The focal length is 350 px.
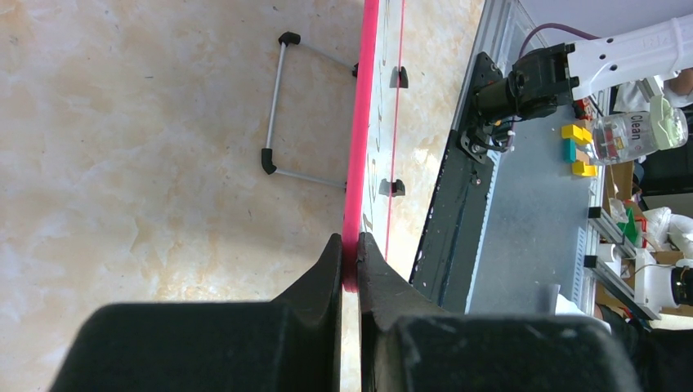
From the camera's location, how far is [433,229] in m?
0.498

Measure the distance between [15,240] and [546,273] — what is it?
76.6 centimetres

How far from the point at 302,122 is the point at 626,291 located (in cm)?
93.5

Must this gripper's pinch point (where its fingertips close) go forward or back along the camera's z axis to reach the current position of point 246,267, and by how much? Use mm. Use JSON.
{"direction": "forward", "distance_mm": 182}

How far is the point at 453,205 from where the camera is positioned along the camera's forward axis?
1.738 ft

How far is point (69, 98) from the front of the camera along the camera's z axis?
262 mm

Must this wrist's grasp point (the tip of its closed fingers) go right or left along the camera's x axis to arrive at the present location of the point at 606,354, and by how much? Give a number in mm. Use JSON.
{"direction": "right", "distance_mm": 22}

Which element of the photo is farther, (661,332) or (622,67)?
(661,332)

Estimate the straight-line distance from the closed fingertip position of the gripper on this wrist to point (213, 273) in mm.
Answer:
210

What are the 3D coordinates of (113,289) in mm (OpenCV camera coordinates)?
(-182, 71, 266)

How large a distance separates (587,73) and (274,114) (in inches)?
15.58

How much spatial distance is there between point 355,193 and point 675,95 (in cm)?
95.7

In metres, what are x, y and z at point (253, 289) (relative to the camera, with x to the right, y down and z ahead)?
(-0.093, 0.088, 0.333)

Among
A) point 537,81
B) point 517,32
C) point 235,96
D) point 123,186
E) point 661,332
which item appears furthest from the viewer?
point 661,332

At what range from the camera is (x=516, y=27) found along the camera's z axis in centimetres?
72.0

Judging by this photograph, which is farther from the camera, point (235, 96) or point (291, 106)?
point (291, 106)

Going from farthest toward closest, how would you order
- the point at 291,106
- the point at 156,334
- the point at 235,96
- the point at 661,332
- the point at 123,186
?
the point at 661,332, the point at 291,106, the point at 235,96, the point at 123,186, the point at 156,334

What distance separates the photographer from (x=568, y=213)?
0.778 meters

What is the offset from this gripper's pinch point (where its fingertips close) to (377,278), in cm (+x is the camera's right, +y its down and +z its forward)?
(0.7, 0.2, -5.6)

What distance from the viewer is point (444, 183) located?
52.3 centimetres

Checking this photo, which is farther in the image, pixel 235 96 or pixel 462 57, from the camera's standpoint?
pixel 462 57

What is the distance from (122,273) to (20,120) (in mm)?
128

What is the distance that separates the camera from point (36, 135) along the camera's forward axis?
0.248 metres

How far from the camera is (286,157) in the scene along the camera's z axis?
1.207ft

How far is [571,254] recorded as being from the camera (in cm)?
76.8

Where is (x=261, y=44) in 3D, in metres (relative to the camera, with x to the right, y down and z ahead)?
(-0.094, -0.157, 0.363)

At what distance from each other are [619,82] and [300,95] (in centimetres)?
40.3
